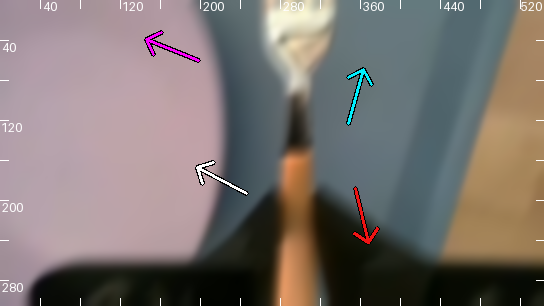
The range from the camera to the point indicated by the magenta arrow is 7.1 inches.
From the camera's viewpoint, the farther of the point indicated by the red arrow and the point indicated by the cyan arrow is the point indicated by the cyan arrow.
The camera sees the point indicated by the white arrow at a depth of 6.7 inches.
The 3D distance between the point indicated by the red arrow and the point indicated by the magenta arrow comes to 7.3 inches.
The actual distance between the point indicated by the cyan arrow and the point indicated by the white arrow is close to 4.4 inches.
